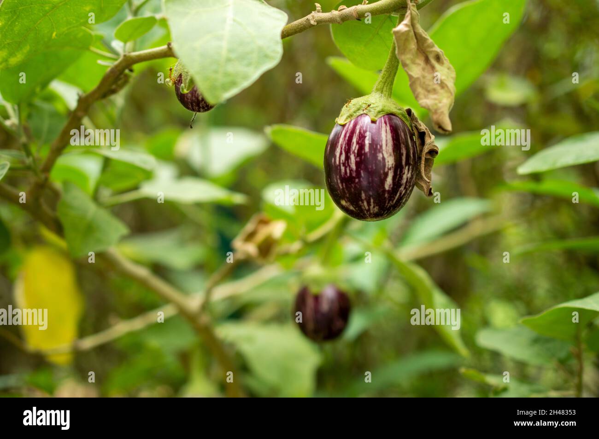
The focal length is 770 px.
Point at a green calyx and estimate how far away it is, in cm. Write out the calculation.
Pixel: (377, 97)
Endpoints: (343, 124), (399, 61)
Apparent span = √((399 - 343)² + (124 - 61)²) = 84 px
True span ≈ 4.7 cm
Depth = focal length · true span / apparent span = 770 · 4.7 / 84 = 43.1 cm
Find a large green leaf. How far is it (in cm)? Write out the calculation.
Pixel: (189, 191)
Endpoints: (139, 187), (245, 196)
Apparent span = √((245 - 139)² + (196 - 187)²) = 106 px
True span ≈ 8.8 cm
Depth = focal length · true span / apparent span = 770 · 8.8 / 106 = 63.9 cm
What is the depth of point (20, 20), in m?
0.430
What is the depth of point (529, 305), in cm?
79.7
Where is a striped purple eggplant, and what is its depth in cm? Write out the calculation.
Pixel: (370, 165)
Endpoints: (363, 219), (378, 118)
Apparent span = √((378 - 363)² + (219 - 118)²) = 102 px
True span ≈ 5.6 cm
Depth = focal length · true span / apparent span = 770 · 5.6 / 102 = 42.3 cm
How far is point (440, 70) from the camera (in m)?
0.393
